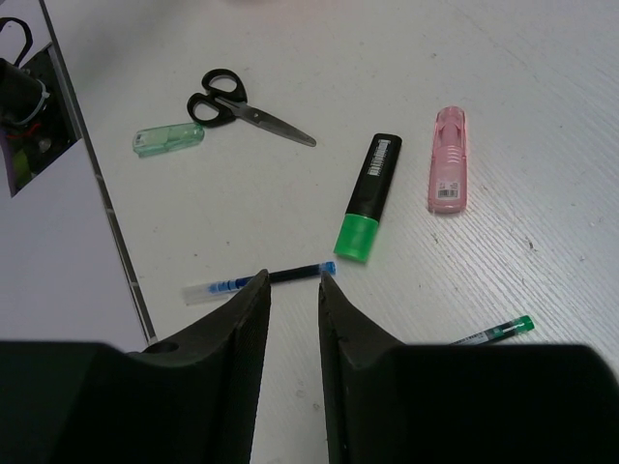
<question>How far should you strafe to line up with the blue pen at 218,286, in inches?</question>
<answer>2.9 inches left, approximately.</answer>
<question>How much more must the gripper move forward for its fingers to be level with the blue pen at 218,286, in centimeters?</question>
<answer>9.0 centimeters from the fingertips.</answer>
